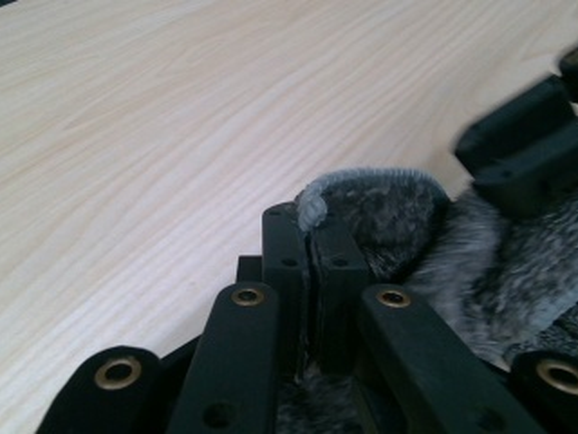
Question: Tell me how far into the scene point column 205, row 246 sits, measured from the camera. Use millimeters. Answer in JSON.
Answer: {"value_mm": 198}

Question: Work out which of point column 300, row 308 and point column 316, row 145 is closer to the camera. Answer in JSON.
Answer: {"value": "point column 300, row 308"}

Question: Depth to point column 443, row 208, please. Use millimeters. Answer in JSON.
Answer: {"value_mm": 144}

Question: How much further away from here is point column 441, row 80 than point column 4, row 364 in millimeters? Answer in JSON.
Answer: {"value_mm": 125}

Question: At what distance from the camera does point column 506, row 246 appear in millimeters? Answer in JSON.
Answer: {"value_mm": 130}

Question: What is the Euclidean distance between point column 300, row 308 and point column 316, row 145 in millimeters? Answer in JSON.
Answer: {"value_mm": 170}

